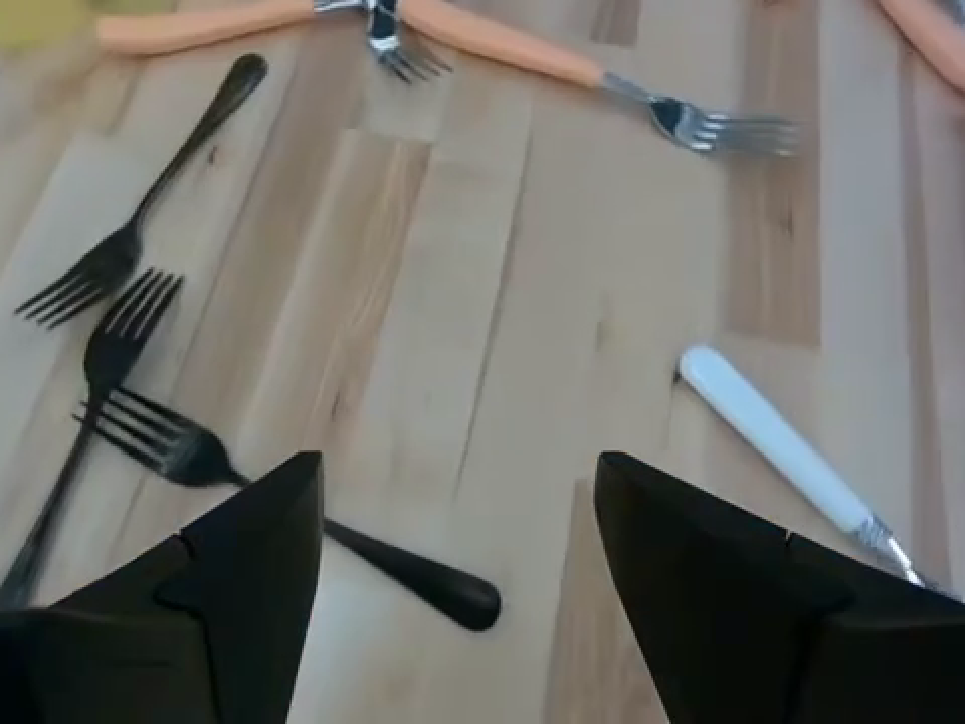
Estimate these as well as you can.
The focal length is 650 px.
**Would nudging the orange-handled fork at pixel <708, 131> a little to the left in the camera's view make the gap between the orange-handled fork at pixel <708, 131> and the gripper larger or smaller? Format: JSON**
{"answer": "smaller"}

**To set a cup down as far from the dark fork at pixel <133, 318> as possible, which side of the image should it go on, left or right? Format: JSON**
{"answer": "right"}

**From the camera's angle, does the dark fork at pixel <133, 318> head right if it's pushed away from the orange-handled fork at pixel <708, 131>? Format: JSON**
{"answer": "no"}

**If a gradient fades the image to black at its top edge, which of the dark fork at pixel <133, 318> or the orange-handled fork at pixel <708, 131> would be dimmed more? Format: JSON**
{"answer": "the orange-handled fork"}

